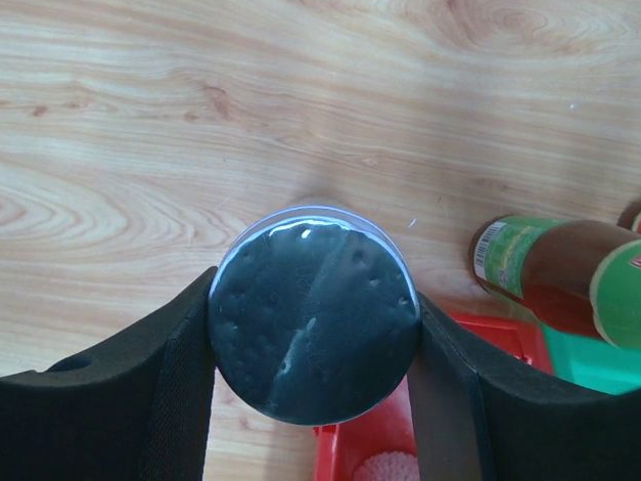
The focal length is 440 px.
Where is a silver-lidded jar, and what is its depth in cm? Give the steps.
Location: (315, 328)
Edges: (278, 213), (346, 419)
Apparent size = sqrt((346 - 278)**2 + (419 - 213)**2) = 217 px
Actual size ~ 5.7 cm
Depth = focal length * actual size / apparent size = 440 * 5.7 / 217 = 11.6 cm
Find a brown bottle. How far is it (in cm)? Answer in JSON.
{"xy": [616, 287], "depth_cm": 14.9}
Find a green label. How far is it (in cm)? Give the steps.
Location: (508, 239)
Edges: (492, 282), (529, 217)
Apparent size = sqrt((529 - 492)**2 + (282 - 217)**2) = 75 px
Actual size ~ 4.0 cm
Depth = focal length * actual size / apparent size = 440 * 4.0 / 75 = 23.5 cm
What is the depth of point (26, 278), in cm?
28.5
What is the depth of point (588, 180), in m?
0.28
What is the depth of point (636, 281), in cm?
14.3
